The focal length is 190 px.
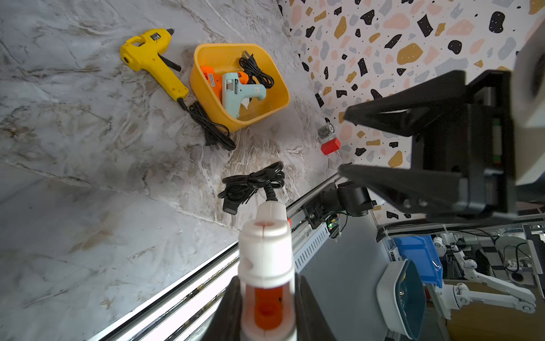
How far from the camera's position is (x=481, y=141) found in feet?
0.418

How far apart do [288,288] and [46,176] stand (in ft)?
1.039

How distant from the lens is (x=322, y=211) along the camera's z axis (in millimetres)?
564

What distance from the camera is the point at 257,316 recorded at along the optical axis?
0.067 meters

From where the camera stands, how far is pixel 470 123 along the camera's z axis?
131 mm

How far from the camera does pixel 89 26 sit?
300 millimetres

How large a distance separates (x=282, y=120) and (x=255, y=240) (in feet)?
1.752

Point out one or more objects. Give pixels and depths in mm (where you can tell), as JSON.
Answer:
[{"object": "mustard-yellow storage box", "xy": [203, 88], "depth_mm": 354}, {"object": "yellow glue gun", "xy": [153, 56], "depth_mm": 330}, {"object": "white hot melt glue gun", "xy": [265, 251]}, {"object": "small red block", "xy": [330, 145], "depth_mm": 647}]

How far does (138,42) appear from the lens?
0.332 m

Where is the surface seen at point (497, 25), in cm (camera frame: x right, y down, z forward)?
(59.3, -37.0, 49.8)

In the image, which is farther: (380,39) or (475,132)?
(380,39)

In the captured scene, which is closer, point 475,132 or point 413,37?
point 475,132

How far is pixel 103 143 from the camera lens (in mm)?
271

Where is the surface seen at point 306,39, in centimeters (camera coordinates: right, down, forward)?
(15.4, -53.7, 79.3)

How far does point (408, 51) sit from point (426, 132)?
0.634 m

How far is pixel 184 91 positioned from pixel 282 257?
370 mm

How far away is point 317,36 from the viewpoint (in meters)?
0.763

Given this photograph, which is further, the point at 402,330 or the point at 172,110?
the point at 402,330
